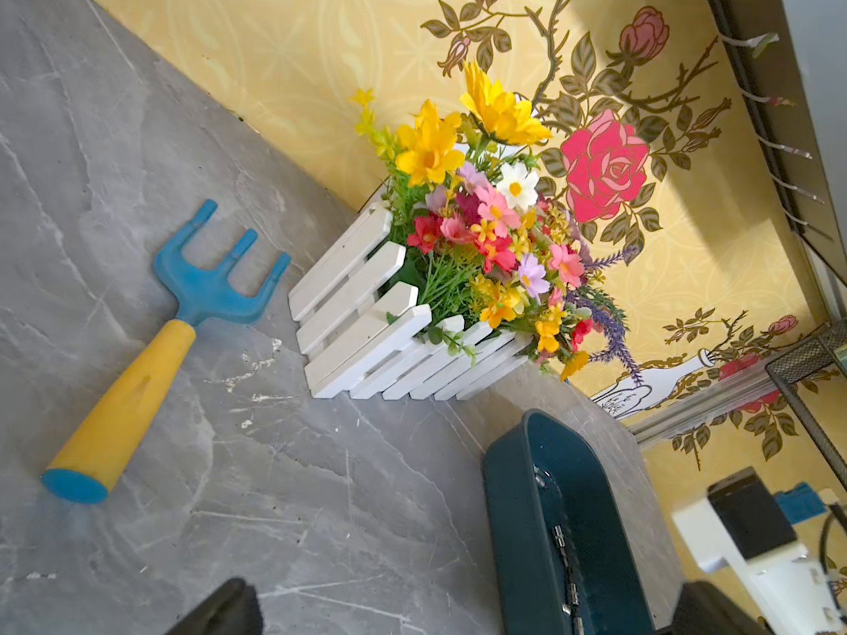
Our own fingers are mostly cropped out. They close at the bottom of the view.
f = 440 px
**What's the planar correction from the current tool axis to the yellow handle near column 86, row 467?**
left: 6.3 inches, down: 1.5 inches

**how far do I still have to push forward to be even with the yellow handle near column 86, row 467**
roughly 3.4 inches

